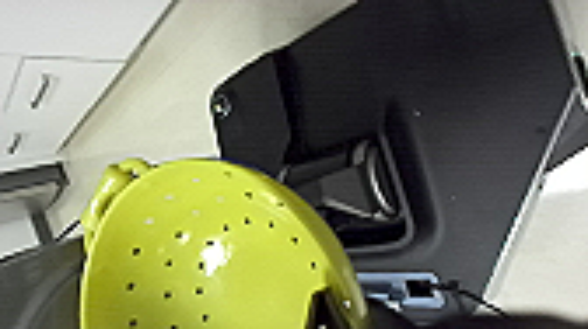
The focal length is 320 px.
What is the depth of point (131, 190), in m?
0.146
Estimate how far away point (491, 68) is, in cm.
40.7
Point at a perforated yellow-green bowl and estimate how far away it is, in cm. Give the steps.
Pixel: (159, 222)
Edge pixels: (89, 245), (341, 245)
Size in the image = 341 - 89 = 252 px
Actual size ≈ 12.0 cm
Distance = focal length * actual size / size in the image = 320 * 12.0 / 252 = 15.2 cm
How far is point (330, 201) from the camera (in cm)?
41.3
